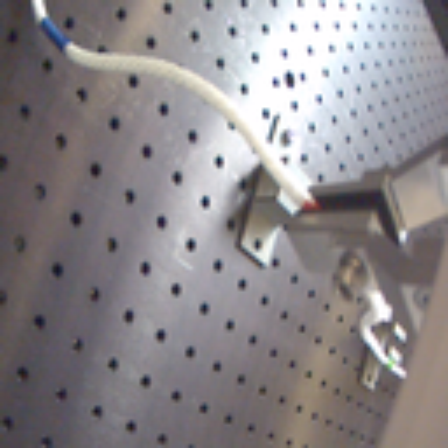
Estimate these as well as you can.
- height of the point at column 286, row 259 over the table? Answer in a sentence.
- Measured up from the table, the point at column 286, row 259 is at 0 millimeters.
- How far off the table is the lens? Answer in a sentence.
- The lens's height over the table is 213 millimeters.
